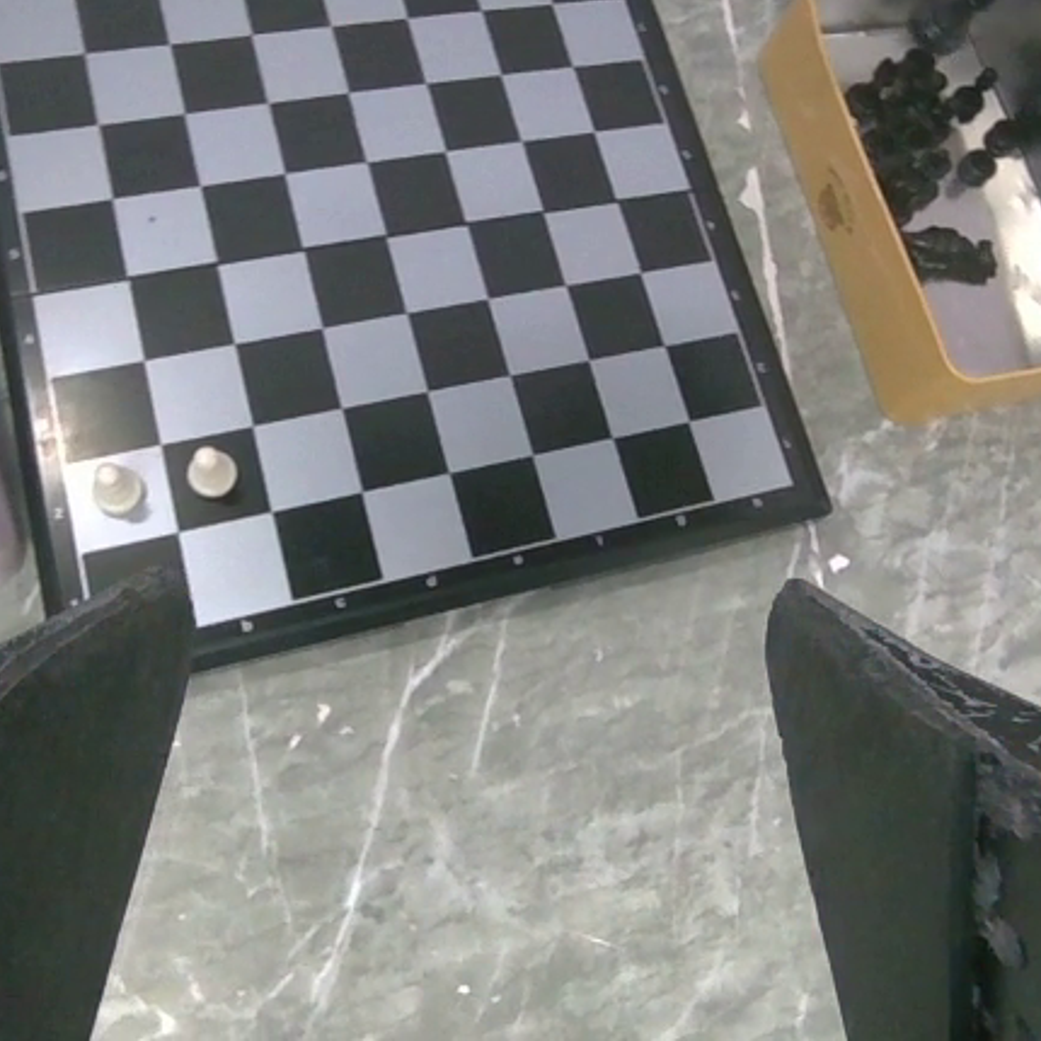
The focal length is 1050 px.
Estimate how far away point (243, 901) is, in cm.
34.0
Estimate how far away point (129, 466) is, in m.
0.356
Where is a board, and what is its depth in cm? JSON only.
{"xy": [366, 252], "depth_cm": 39.4}
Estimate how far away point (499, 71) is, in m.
0.429
